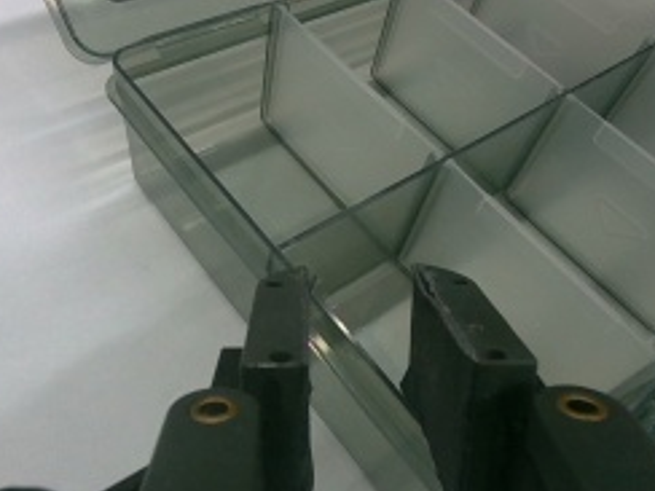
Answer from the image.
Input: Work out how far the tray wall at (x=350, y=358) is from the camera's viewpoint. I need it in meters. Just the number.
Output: 0.091
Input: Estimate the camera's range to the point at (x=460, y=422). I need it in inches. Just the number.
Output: 2.9
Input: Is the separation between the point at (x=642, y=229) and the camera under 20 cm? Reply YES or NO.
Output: YES
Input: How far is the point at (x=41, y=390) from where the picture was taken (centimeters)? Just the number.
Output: 12.7
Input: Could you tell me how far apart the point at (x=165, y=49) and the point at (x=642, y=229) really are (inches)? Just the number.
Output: 5.2
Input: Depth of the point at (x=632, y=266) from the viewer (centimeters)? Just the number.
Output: 16.4
